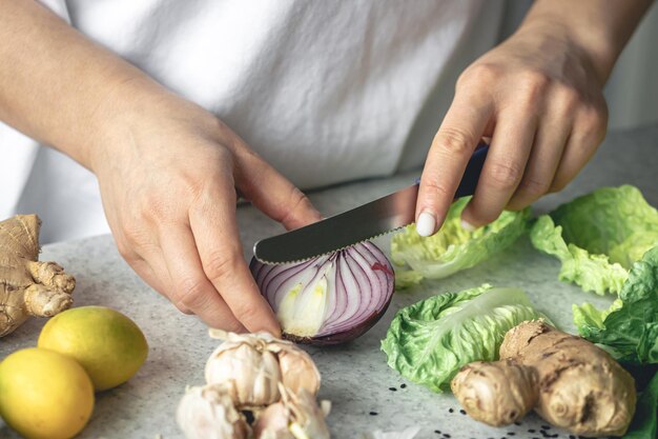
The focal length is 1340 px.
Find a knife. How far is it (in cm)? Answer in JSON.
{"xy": [358, 222], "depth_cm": 72.0}
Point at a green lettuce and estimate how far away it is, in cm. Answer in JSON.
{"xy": [453, 333], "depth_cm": 70.4}
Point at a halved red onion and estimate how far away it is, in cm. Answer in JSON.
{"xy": [328, 294], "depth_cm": 70.9}
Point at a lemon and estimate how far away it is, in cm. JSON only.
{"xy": [98, 343], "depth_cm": 66.1}
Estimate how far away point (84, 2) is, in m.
0.81
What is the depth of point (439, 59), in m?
0.89
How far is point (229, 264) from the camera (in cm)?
68.6
